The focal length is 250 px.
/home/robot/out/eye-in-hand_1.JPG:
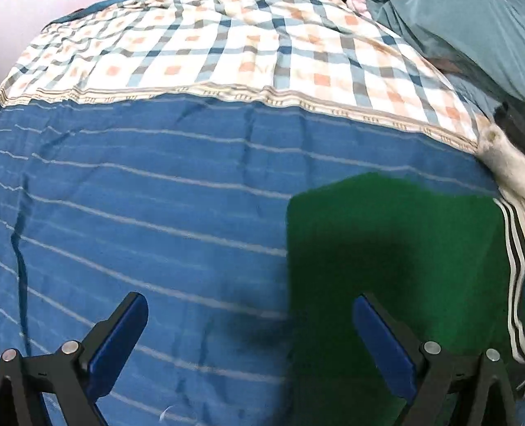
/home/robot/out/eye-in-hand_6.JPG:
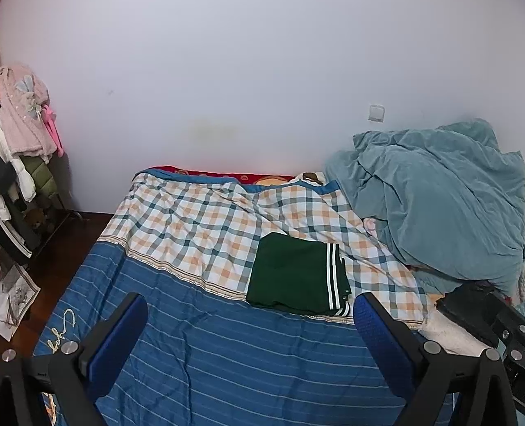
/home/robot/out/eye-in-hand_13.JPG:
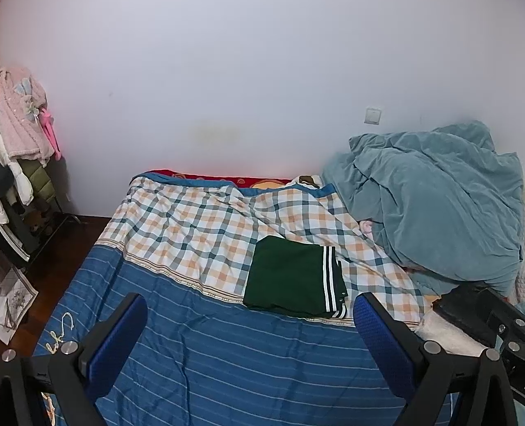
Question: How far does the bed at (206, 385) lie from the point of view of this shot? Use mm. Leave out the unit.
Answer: 546

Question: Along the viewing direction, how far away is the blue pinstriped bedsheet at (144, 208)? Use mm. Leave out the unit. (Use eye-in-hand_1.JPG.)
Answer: 259

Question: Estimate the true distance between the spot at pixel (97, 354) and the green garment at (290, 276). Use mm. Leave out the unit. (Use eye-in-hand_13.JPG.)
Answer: 740

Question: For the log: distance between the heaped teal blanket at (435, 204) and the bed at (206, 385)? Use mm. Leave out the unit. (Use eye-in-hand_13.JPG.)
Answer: 904

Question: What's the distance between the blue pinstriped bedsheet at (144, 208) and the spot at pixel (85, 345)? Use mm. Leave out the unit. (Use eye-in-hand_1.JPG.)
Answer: 219

